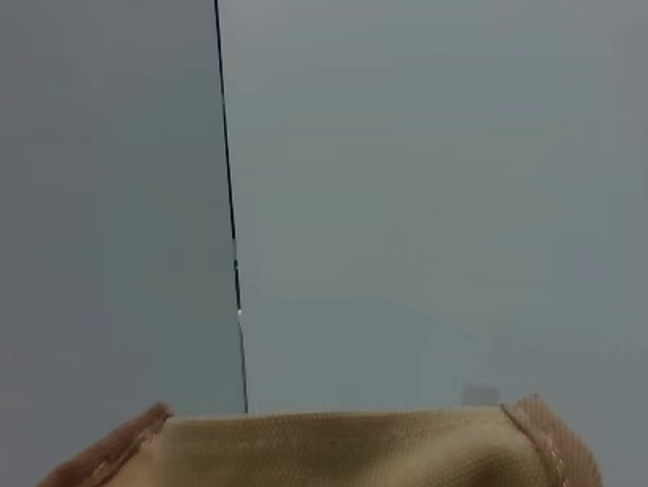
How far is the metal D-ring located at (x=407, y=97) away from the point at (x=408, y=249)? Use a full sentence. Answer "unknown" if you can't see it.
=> unknown
